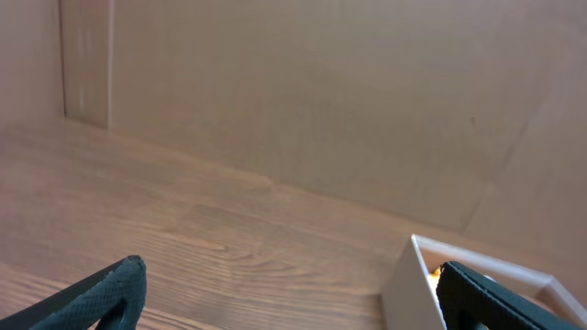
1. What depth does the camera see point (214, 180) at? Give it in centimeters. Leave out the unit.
57.6
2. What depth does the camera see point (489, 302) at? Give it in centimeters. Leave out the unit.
7.1
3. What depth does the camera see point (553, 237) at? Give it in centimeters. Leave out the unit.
64.4
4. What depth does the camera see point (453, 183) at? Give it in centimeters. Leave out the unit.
61.5
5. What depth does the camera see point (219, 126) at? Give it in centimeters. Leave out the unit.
61.0
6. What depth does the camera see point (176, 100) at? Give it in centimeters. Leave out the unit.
59.6
